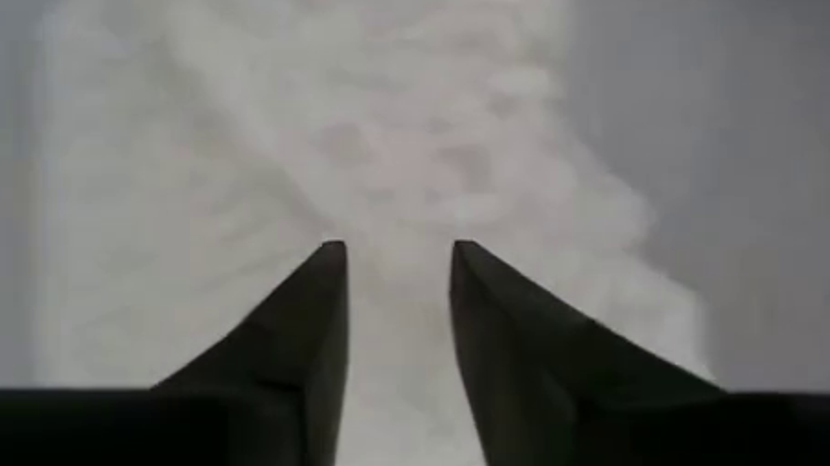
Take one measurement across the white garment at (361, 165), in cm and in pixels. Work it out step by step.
True span ~ 22.3 cm
Edges: (43, 165), (600, 165)
Apparent span = 600 - 43 = 557 px
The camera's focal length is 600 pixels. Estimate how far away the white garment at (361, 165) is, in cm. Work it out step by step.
Distance = focal length * true span / apparent span = 600 * 22.3 / 557 = 24.0 cm
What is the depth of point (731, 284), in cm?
26.1
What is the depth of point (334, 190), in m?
0.235
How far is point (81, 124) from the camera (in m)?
0.225
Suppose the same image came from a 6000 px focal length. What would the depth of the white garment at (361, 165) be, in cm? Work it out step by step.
Distance = focal length * true span / apparent span = 6000 * 22.3 / 557 = 240.2 cm
